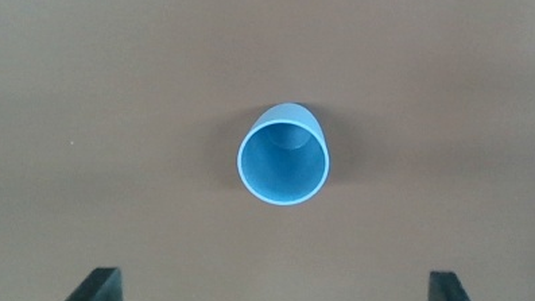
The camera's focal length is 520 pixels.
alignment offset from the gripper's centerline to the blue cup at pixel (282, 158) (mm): left 19, down 49
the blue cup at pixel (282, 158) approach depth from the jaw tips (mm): 367
